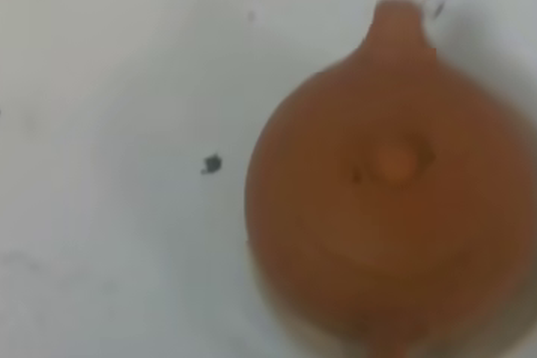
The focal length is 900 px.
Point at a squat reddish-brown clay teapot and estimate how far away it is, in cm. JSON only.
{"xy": [394, 182], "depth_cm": 23.8}
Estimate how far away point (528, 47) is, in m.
0.318
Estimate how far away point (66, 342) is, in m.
0.309
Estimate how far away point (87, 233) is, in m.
0.318
